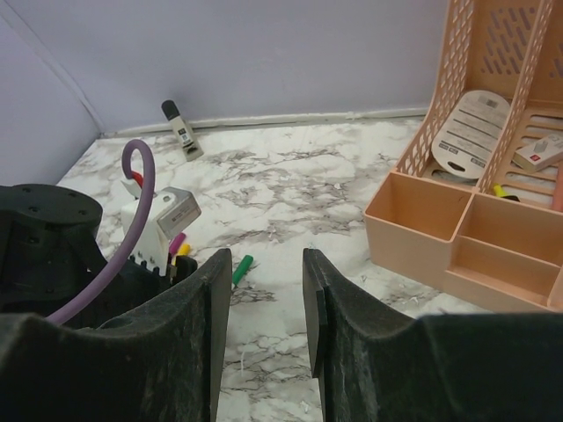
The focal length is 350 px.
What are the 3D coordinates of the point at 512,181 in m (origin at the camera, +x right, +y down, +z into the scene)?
(0.275, -0.037, 0.411)

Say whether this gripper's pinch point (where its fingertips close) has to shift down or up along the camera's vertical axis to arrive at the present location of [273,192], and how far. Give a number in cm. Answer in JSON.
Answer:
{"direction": "up", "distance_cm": 4.9}

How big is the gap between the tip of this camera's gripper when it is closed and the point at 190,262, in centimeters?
18.4

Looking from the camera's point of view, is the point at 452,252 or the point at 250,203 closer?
the point at 452,252

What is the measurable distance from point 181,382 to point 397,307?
1.054ft

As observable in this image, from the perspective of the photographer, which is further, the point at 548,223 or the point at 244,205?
the point at 244,205

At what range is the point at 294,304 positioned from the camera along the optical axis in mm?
390

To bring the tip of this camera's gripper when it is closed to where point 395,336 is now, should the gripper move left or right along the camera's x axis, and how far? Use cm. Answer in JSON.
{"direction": "right", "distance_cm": 2.1}

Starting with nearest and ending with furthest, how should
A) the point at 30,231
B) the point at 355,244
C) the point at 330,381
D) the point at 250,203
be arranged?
the point at 330,381
the point at 30,231
the point at 355,244
the point at 250,203

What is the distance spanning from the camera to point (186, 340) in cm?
7.6

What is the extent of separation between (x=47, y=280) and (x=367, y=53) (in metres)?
0.499

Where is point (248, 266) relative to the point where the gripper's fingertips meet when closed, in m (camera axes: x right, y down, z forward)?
(-0.037, 0.050, 0.288)

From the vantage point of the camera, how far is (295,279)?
0.411 m

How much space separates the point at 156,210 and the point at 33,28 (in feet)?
2.064

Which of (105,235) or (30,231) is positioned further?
(105,235)

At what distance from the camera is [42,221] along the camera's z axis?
0.200 meters

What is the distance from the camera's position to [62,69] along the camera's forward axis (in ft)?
2.340

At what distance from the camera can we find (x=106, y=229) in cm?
56.9

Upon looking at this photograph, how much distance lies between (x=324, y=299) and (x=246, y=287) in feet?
1.116

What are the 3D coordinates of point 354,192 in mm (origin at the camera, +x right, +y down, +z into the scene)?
(97, -28, 474)

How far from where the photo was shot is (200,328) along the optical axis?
0.290 feet

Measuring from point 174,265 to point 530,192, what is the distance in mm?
397

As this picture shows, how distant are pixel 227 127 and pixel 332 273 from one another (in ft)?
1.980

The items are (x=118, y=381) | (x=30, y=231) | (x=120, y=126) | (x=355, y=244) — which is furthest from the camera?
(x=120, y=126)

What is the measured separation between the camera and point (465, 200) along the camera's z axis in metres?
0.325

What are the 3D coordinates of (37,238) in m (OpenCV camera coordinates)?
(-0.146, 0.015, 0.203)

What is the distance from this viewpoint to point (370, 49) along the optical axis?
0.513 meters
